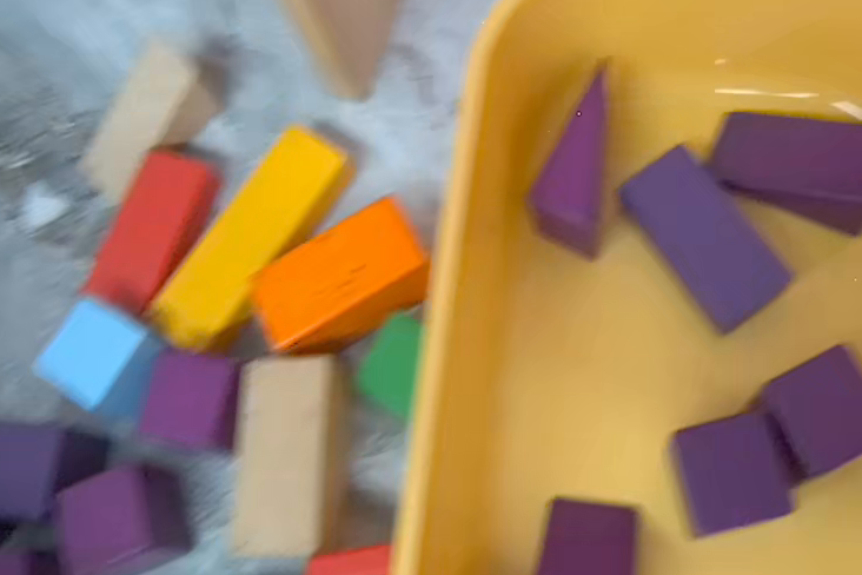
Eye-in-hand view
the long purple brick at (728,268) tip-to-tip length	0.06 m
